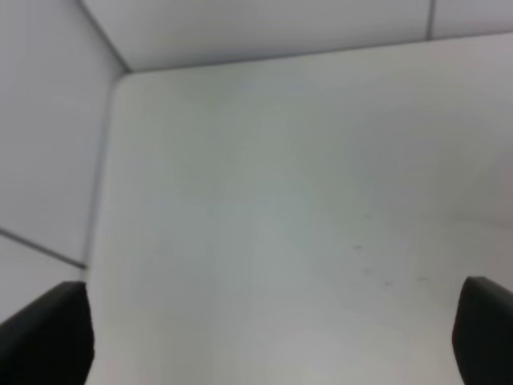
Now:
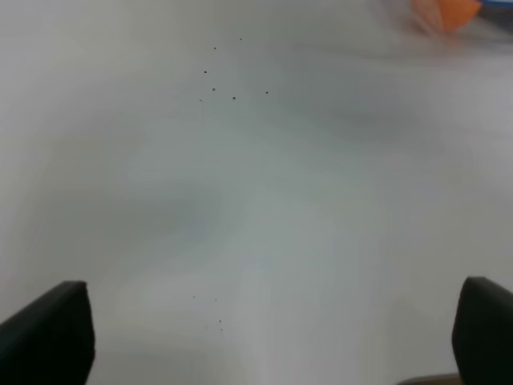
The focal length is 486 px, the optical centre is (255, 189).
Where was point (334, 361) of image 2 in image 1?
out of view
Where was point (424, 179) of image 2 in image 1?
out of view
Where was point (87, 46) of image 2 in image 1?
[224, 232]
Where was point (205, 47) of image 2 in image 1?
[343, 239]
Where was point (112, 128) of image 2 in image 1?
[258, 357]
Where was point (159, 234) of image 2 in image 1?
out of view
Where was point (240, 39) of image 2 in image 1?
[381, 226]
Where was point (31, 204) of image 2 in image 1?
out of view
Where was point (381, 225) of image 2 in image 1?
out of view
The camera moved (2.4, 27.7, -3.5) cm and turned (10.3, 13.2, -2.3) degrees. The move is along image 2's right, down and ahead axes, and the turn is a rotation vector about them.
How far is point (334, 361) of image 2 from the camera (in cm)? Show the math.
Same point in image 1: out of view, so can't triangulate
Estimated depth ≈ 29.2 cm
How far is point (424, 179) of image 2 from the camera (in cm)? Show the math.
Same point in image 1: out of view, so can't triangulate
Estimated depth ≈ 37.5 cm
